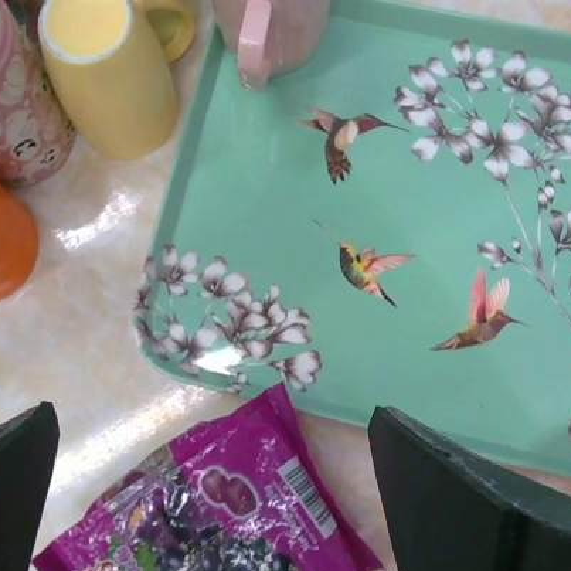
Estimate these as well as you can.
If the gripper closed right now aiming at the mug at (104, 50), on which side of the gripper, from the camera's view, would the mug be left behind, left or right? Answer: left
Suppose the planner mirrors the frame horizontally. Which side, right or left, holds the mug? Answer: right
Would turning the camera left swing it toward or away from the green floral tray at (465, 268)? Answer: away from
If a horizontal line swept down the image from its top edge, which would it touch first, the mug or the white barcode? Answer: the mug
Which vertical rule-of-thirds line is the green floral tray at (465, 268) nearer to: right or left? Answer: right
